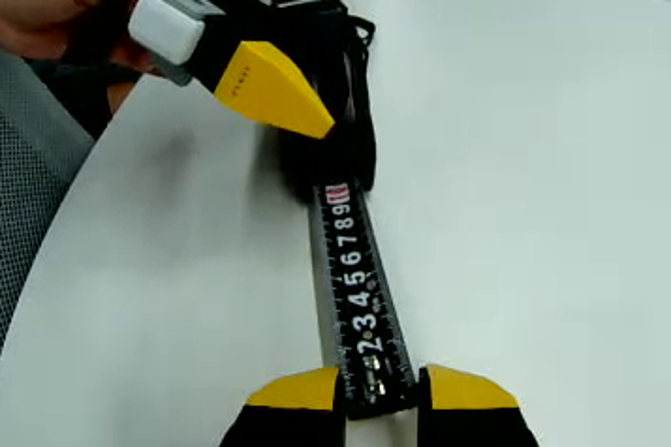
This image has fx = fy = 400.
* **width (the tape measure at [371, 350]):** 23 mm
